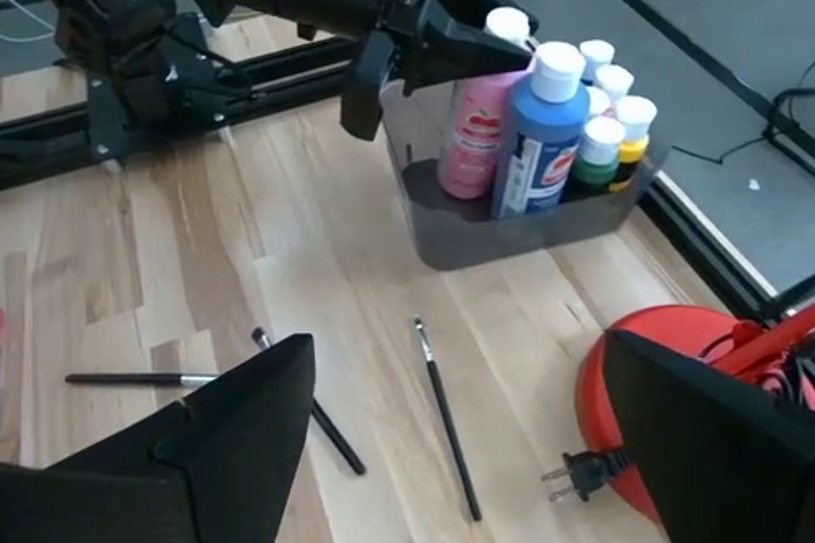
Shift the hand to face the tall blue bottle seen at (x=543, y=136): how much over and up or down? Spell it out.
right seven centimetres / up one centimetre
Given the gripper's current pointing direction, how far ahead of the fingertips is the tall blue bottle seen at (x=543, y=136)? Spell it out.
twenty-four centimetres
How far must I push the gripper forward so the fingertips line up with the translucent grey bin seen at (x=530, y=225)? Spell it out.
twenty-eight centimetres
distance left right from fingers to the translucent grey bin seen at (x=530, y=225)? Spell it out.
right seven centimetres
